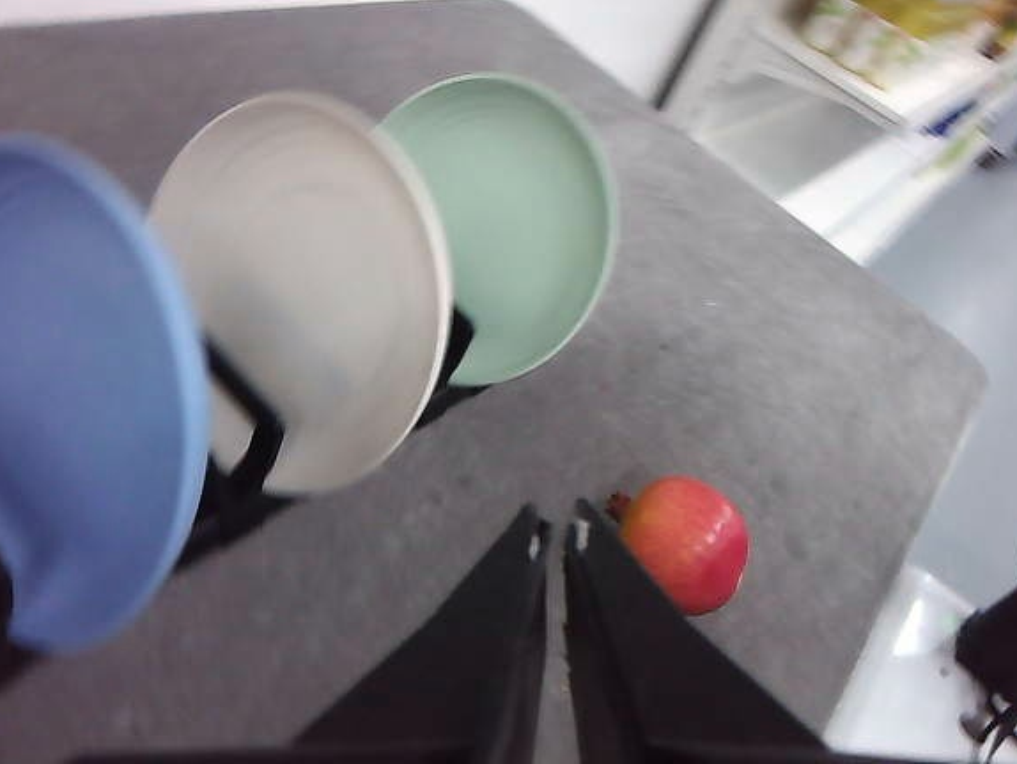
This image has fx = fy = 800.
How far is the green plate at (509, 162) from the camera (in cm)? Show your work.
Physical span ≈ 19.1 cm
Opposite edges: (476, 76), (550, 355)
Span in the image = sqrt((550 - 476)^2 + (355 - 76)^2) = 289 px
Depth = focal length * physical span / span in the image = 800 * 19.1 / 289 = 52.9 cm
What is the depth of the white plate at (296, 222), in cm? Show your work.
Physical span ≈ 19.6 cm
Opposite edges: (245, 104), (393, 447)
Span in the image = sqrt((393 - 245)^2 + (447 - 104)^2) = 374 px
Depth = focal length * physical span / span in the image = 800 * 19.6 / 374 = 41.9 cm
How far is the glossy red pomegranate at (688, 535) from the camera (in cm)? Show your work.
Physical span ≈ 7.9 cm
Opposite edges: (648, 485), (734, 592)
Span in the image = sqrt((734 - 648)^2 + (592 - 485)^2) = 137 px
Depth = focal length * physical span / span in the image = 800 * 7.9 / 137 = 46.1 cm
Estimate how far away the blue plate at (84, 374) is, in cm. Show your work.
Physical span ≈ 19.2 cm
Opposite edges: (86, 160), (86, 646)
Span in the image = 646 - 160 = 486 px
Depth = focal length * physical span / span in the image = 800 * 19.2 / 486 = 31.6 cm
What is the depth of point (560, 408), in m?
0.60
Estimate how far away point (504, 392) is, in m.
0.59
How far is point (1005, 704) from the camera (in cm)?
54.6
